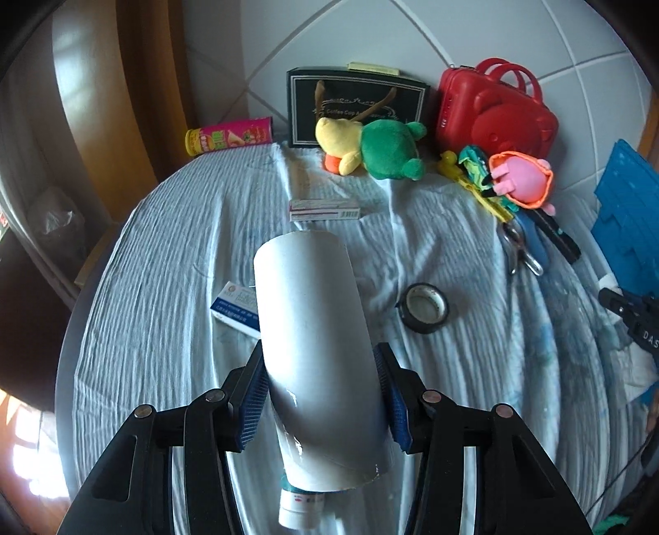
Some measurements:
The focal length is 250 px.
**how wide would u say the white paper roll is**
about 42 mm

